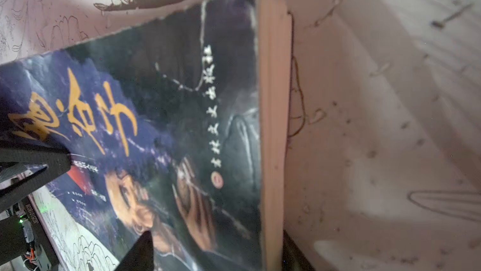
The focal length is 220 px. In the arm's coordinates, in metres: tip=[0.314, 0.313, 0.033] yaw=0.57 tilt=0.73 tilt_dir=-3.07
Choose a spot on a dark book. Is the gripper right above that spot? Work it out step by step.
Dark book: pixel (162, 101)
Going straight down, the gripper lands at: (209, 243)
Error right in the image ≈ -0.011 m
Error up in the image ≈ 0.058 m
Image right, in the arm's axes = (cos(yaw), sin(yaw)) = (cos(0.57), sin(0.57)) = (0.842, 0.540)
Image up, in the arm's axes = (-sin(yaw), cos(yaw)) = (-0.540, 0.842)
Move = error right · image right + error up · image up = -0.011 · (0.842, 0.540) + 0.058 · (-0.540, 0.842) = (-0.041, 0.043) m
Target = tip + move = (0.314, 0.313) + (-0.041, 0.043) = (0.273, 0.356) m
Distance to move = √((-0.041)² + 0.043²) = 0.059 m
Lined up (within 0.02 m)? 0.059 ≥ 0.02, so no
